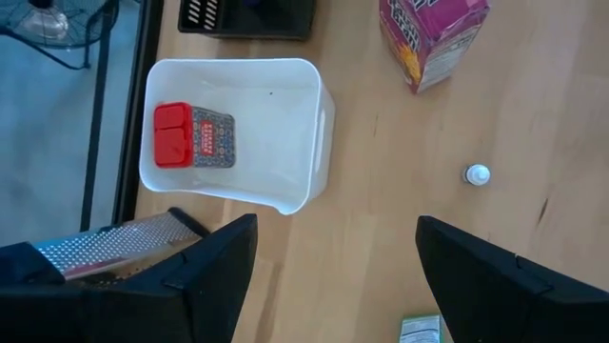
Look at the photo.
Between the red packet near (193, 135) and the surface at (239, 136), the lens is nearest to the red packet near (193, 135).
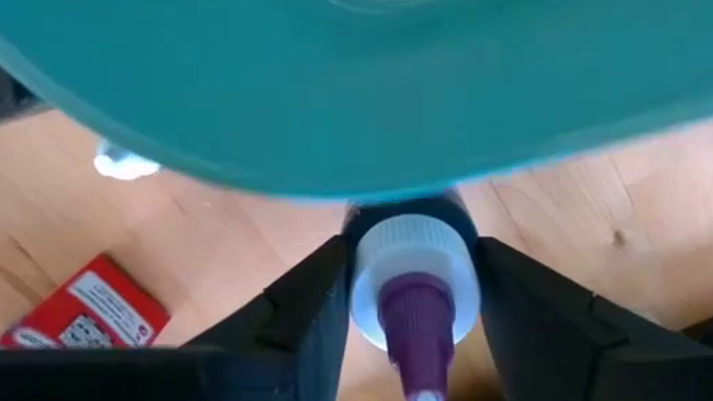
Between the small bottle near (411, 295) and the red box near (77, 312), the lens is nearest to the small bottle.
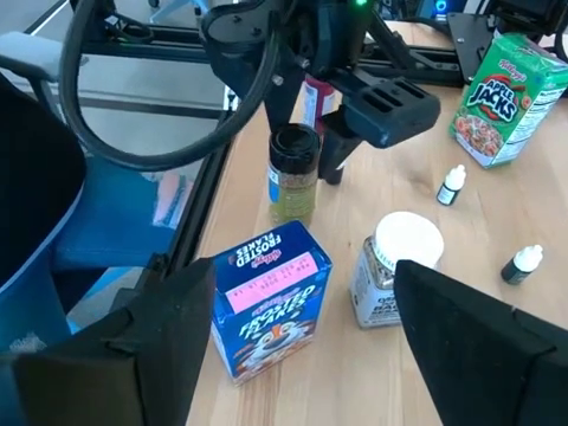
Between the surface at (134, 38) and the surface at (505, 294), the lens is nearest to the surface at (505, 294).
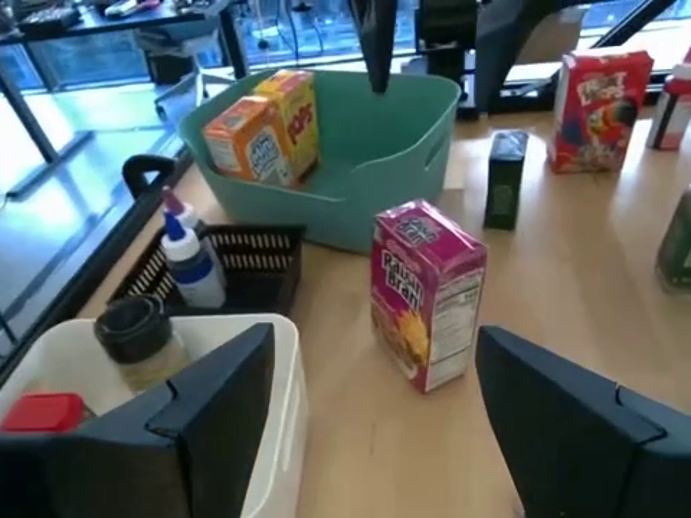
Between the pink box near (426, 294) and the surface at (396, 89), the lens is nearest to the pink box near (426, 294).
